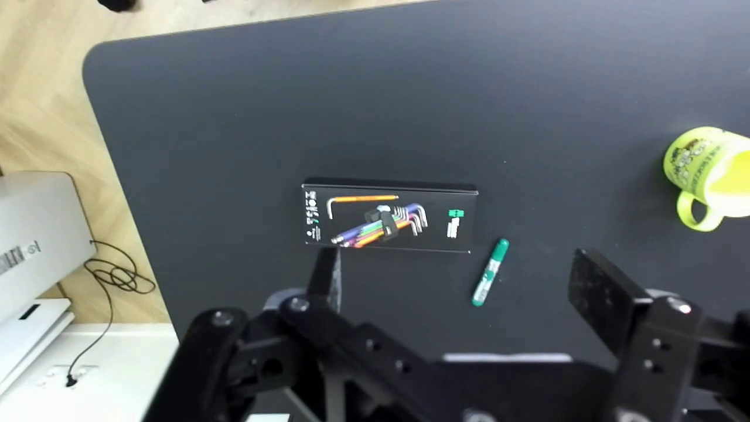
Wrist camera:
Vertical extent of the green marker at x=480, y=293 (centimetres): 1.6
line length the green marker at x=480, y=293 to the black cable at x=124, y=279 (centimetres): 154.9
